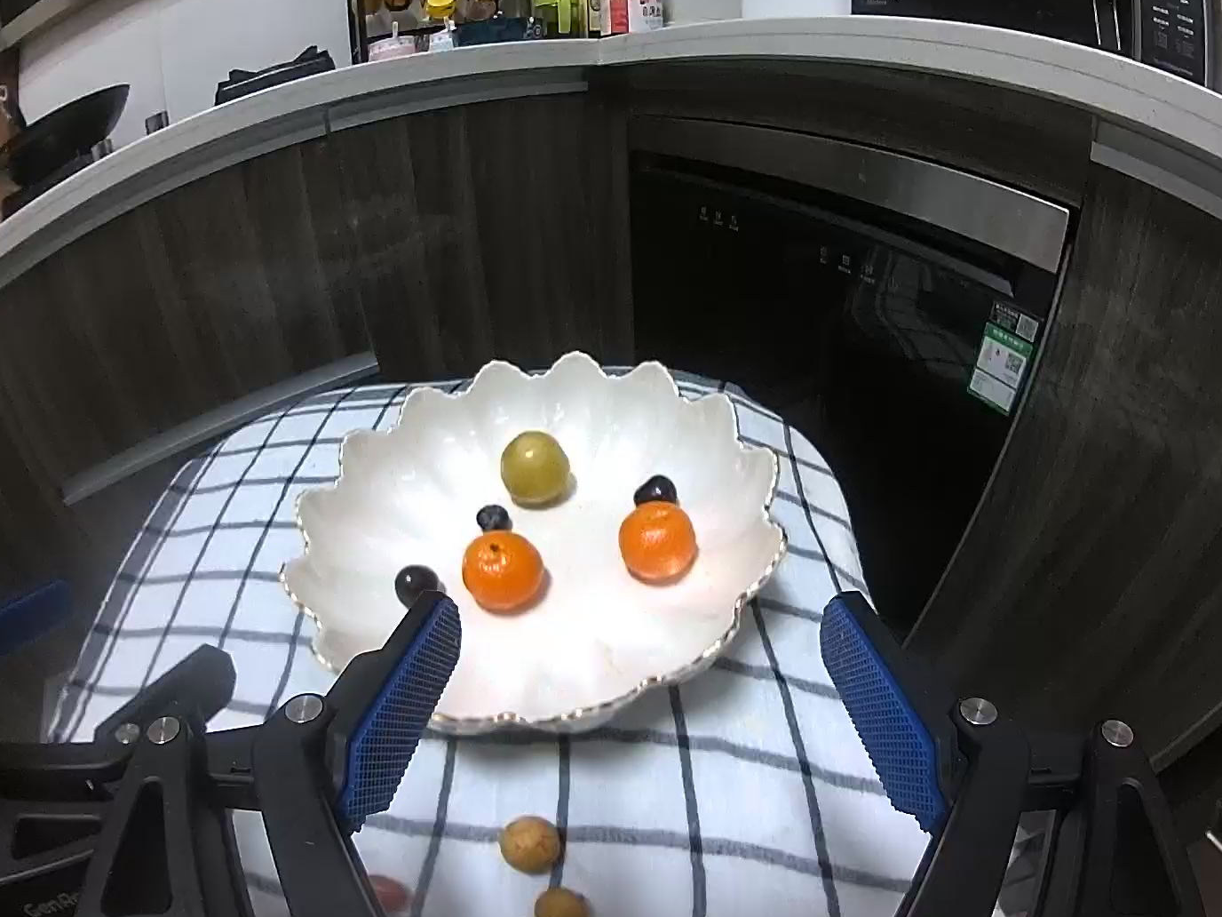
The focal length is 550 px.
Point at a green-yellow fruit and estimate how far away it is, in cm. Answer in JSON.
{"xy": [535, 475], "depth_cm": 36.0}
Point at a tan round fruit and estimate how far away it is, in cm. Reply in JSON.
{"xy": [531, 849], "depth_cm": 18.3}
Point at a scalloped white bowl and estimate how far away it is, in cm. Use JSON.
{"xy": [566, 664], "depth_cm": 27.5}
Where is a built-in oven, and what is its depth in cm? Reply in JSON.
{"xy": [876, 295], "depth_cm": 46.0}
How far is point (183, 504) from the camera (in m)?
0.376
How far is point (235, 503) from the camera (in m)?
0.382
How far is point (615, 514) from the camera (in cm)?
36.9
